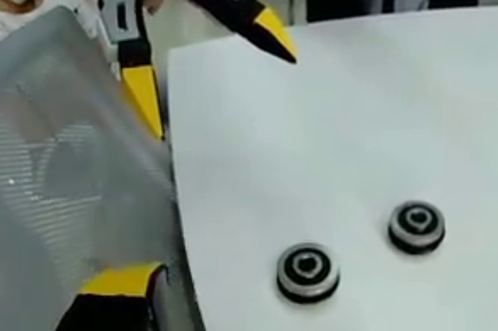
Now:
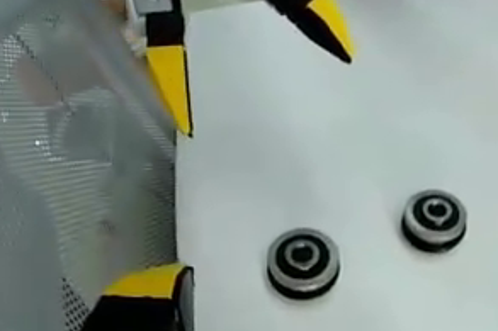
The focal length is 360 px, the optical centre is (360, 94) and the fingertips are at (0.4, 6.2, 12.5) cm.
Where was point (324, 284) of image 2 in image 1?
[328, 289]
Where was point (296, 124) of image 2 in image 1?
[280, 148]
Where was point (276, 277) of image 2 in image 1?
[285, 285]
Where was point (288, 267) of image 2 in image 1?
[295, 276]
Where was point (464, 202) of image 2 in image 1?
[441, 209]
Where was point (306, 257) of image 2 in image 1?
[311, 266]
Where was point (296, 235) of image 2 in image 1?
[300, 248]
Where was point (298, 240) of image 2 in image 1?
[302, 252]
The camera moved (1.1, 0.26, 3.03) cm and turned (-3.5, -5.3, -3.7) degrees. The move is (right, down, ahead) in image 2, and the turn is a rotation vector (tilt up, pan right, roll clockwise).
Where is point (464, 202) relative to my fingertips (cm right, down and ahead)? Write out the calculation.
Match in image 1: (441, 209)
Lens distortion: small
With the camera's turn undone = (441, 209) rotated by (3.5, 5.3, 3.7) degrees = (468, 194)
Disparity in y = 194 - 202 = -8 px, too small to triangulate
Depth by eye: about 25.2 cm
Right of the camera: about 7.8 cm
Down from the camera: about 8.1 cm
Offset = (right, down, depth) - fingertips = (7.8, 8.1, 25.2) - (0.4, 6.2, 12.5) = (7.4, 1.9, 12.7) cm
Between the fingers? no
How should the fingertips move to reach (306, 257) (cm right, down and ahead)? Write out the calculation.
Match in image 1: (311, 266)
Lens distortion: too large to triangulate
Depth by eye: about 18.8 cm
Right of the camera: about -3.0 cm
Down from the camera: about 9.2 cm
Offset = (right, down, depth) - fingertips = (-3.0, 9.2, 18.8) - (0.4, 6.2, 12.5) = (-3.4, 3.0, 6.3) cm
Between the fingers? no
